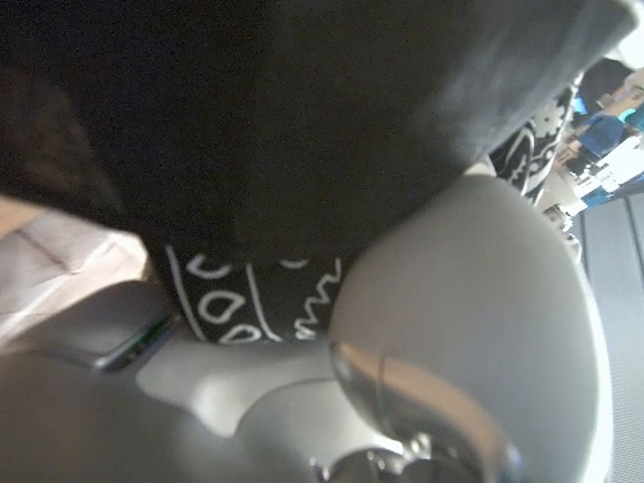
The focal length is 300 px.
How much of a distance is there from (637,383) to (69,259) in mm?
1813

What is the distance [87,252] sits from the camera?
487 mm

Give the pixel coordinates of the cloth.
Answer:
(248,302)

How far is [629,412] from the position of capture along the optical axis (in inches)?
43.32

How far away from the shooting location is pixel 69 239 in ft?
1.566

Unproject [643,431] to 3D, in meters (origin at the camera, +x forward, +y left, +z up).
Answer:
(1.053, -1.150, -0.630)

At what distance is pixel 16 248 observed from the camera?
17.29 inches

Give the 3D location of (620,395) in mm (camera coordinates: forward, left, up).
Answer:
(1143, -1157, -553)

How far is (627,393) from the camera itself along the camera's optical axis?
3.722ft

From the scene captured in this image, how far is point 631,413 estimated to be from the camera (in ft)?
3.597

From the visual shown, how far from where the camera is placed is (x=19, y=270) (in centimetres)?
43.5

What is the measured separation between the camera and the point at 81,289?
470 mm
